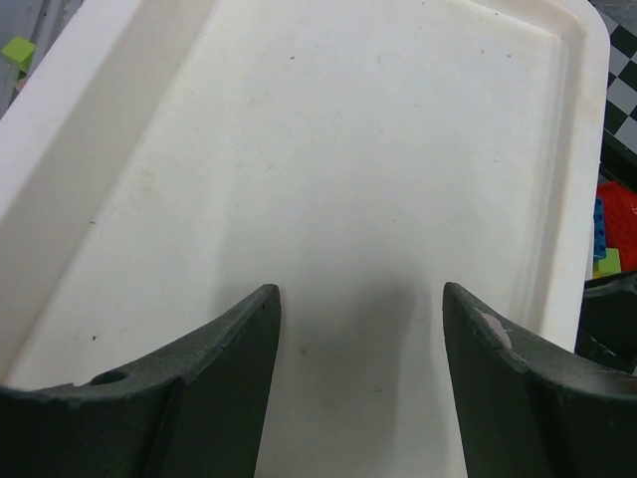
Are the camera and pixel x=475, y=106 separated by more than 10 inches? Write 1 for yes and 0 for no.

0

Does pixel x=7, y=53 sit beyond the 9 inches mark from the camera? Write 1 for yes and 0 for no.

1

how far away is pixel x=455, y=342 from the camera in this shot
[inches] No need to be exact. Number only.

5

Which is nearer to the camera, would you say: pixel x=47, y=127 or pixel x=402, y=96?

pixel x=47, y=127

Which sits in front relative to the camera, pixel x=47, y=353 or pixel x=570, y=49?

pixel x=47, y=353

